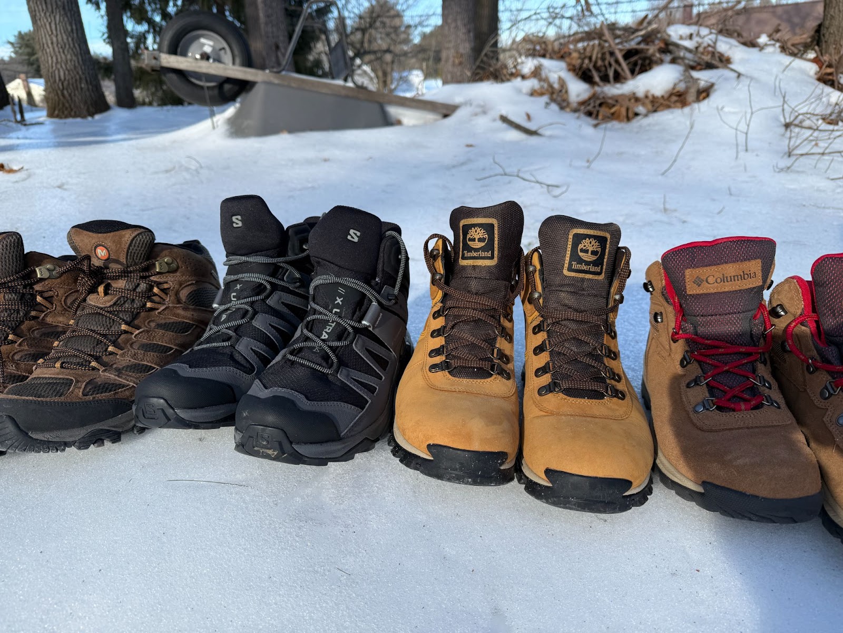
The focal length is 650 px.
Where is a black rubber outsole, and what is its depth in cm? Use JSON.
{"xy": [748, 504], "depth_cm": 45.4}
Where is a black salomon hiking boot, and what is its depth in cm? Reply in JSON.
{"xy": [335, 351], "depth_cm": 57.9}
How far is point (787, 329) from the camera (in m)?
0.537
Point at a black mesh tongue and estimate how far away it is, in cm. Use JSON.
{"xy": [723, 293], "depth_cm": 54.7}
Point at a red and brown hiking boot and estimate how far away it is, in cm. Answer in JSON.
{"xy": [723, 386], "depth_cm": 52.2}
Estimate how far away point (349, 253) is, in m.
0.599
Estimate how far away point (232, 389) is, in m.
0.568
